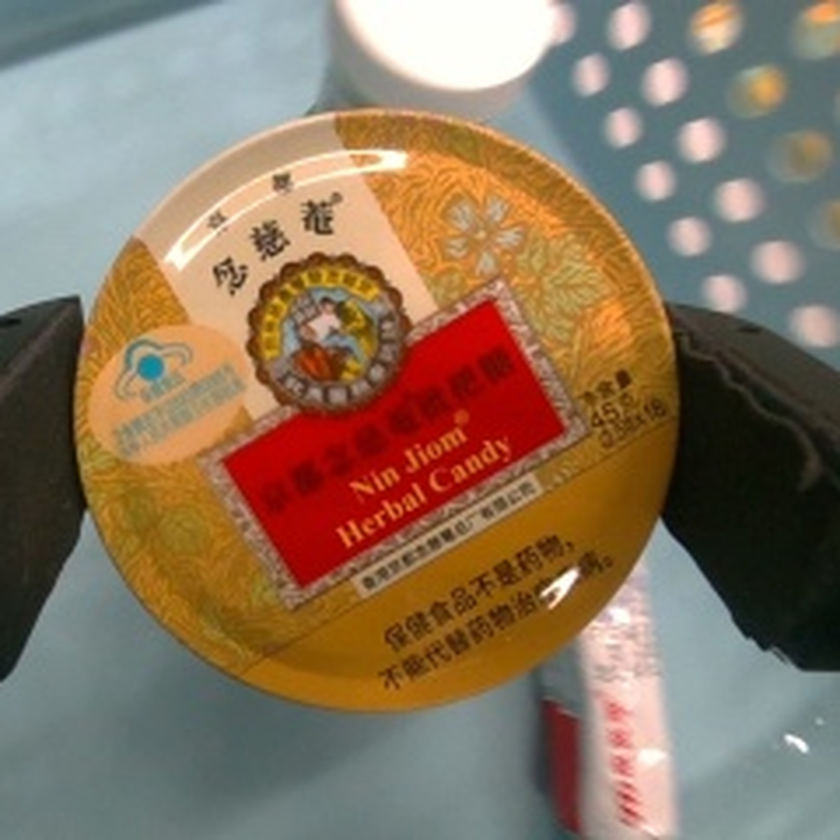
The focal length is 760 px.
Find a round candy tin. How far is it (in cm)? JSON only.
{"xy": [372, 421], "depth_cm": 7.9}
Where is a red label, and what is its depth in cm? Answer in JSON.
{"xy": [348, 477], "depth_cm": 8.0}
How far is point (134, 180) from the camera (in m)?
0.180
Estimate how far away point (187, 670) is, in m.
0.156
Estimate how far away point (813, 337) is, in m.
0.152
